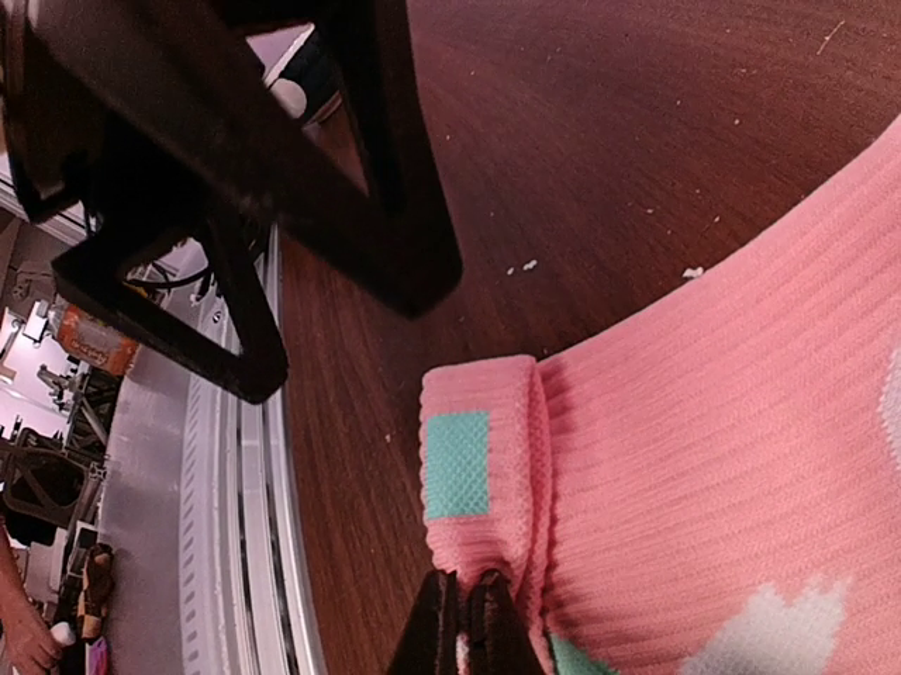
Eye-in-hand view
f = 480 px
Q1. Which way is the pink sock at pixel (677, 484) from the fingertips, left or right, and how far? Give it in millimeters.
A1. 38 millimeters right.

